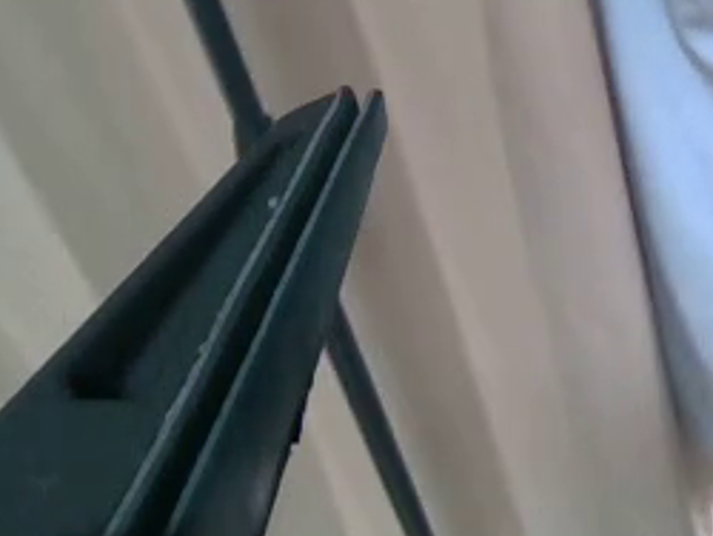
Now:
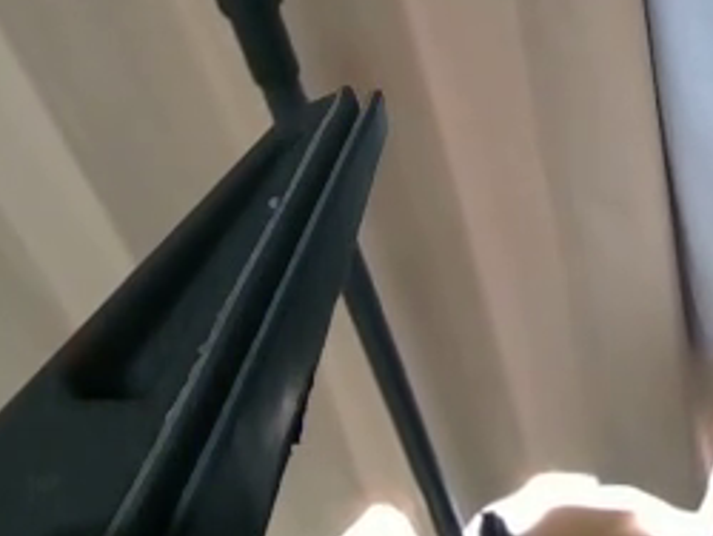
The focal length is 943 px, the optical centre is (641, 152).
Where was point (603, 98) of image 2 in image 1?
[590, 224]
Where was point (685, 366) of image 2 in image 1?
[677, 456]
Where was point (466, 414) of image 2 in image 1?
[473, 520]
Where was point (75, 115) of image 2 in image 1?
[108, 275]
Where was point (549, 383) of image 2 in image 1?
[550, 484]
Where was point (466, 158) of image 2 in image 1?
[464, 281]
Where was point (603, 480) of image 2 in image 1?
out of view
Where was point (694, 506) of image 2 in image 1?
out of view
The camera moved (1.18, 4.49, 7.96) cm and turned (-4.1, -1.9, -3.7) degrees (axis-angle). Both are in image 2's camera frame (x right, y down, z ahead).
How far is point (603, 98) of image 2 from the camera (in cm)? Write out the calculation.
Same point in image 1: (590, 224)
Lens distortion: small
Corrected for the turn = (590, 224) rotated by (4.1, 1.9, 3.7) degrees = (619, 154)
Shift in y = 154 - 98 = 56 px
Pixels from centre = 154 - 152 = 2 px
Depth = (focal length × move down - pixels from centre × move ahead) / shift = (943 × 4.49 - 2 × 7.96) / 56 = (4234.07 - 15.92) / 56 = 4218.15 / 56 = 75.3 cm
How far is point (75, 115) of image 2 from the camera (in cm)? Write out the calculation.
Same point in image 1: (108, 275)
Lens distortion: small
Corrected for the turn = (108, 275) rotated by (4.1, 1.9, 3.7) degrees = (147, 173)
Shift in x = 147 - 75 = 72 px
Pixels from centre = 147 - 641 = -494 px
Depth = (focal length × move right - pixels from centre × move ahead) / shift = (943 × 1.18 - (-494) × 7.96) / 72 = (1112.74 - (-3932.24)) / 72 = 5044.98 / 72 = 70.1 cm
